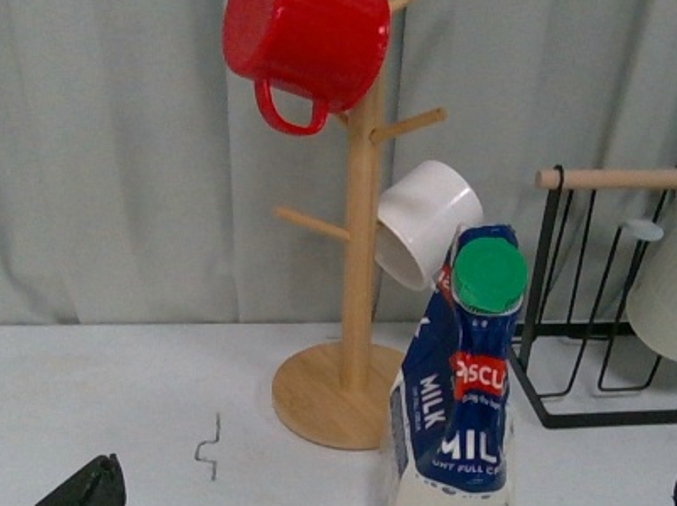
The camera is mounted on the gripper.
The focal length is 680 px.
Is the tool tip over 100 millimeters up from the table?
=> Yes
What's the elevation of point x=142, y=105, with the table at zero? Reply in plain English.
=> Its height is 211 millimeters.
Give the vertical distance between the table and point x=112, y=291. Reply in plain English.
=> Its height is 47 millimeters.
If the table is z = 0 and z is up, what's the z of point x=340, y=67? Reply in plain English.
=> Its height is 260 millimeters.
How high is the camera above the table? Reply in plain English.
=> The camera is at 326 millimeters.
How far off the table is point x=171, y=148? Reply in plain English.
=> Its height is 179 millimeters.
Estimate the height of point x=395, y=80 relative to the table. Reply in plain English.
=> It's 229 millimeters up.
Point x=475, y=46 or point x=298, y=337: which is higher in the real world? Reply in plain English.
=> Point x=475, y=46 is higher.
